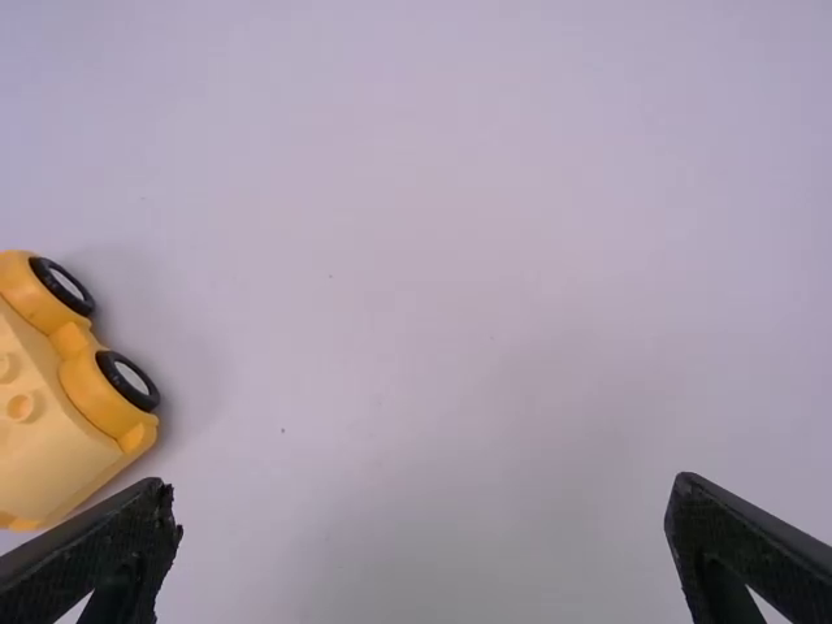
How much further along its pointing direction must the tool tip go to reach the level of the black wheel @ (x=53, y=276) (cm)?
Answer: 9.9 centimeters.
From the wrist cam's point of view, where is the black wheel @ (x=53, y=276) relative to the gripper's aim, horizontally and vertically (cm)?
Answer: 13.2 centimeters to the left; 0.7 centimeters up.
